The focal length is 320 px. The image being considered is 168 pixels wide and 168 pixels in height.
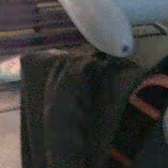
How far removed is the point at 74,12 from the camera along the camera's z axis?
178mm

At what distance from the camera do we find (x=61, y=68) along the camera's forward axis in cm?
32.6

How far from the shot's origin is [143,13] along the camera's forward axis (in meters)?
0.183

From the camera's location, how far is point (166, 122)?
10.7cm
